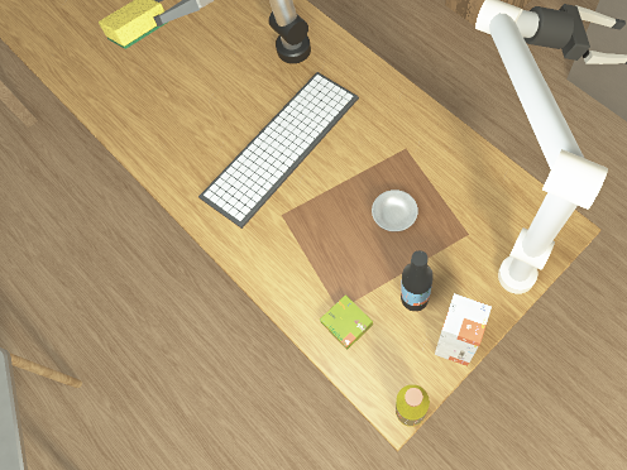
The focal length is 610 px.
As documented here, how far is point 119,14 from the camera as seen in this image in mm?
1192

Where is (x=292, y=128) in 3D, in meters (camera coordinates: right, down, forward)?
(-0.048, -0.255, 1.458)

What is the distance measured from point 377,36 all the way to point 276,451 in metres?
1.741

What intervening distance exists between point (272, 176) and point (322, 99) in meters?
0.239

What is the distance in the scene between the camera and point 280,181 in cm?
140.7

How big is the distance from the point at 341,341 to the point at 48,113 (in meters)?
1.962

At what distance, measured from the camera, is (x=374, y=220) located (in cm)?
132.2

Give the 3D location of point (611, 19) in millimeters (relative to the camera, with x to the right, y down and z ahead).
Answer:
(588, -427, 1141)

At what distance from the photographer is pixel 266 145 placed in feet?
4.744

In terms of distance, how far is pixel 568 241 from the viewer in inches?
50.40

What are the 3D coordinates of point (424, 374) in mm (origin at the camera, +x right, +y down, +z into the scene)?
(223, 281, 1207)

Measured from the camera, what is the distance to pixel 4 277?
2360 mm

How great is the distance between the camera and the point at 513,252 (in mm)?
1107

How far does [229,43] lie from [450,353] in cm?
98.0

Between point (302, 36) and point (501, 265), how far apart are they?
0.736 metres

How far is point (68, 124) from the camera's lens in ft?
8.564

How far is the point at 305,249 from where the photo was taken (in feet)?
4.418
